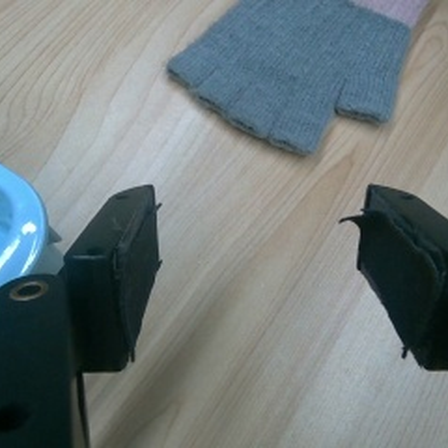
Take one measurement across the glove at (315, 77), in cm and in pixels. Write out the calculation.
Physical size ≈ 12.5 cm
Opposite edges: (172, 77), (398, 77)
Size in the image = 398 - 172 = 226 px
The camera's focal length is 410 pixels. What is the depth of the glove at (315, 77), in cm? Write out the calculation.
Distance = focal length · physical size / size in the image = 410 · 12.5 / 226 = 22.7 cm
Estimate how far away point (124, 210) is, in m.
0.095
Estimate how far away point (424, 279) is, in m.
0.079
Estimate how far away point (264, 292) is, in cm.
18.3
